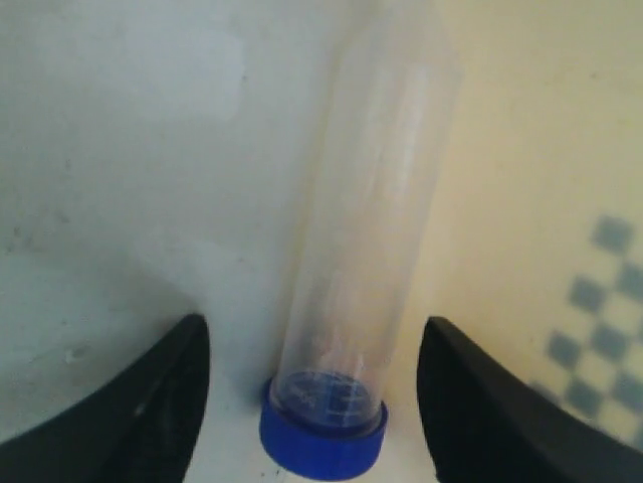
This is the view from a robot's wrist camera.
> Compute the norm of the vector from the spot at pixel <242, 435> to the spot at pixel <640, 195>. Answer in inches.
5 inches.
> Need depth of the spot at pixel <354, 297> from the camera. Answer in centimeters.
14 centimeters.
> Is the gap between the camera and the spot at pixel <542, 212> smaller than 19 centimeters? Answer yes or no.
Yes.
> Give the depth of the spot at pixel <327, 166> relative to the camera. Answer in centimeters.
12 centimeters.
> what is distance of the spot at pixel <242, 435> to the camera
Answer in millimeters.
148 millimeters.
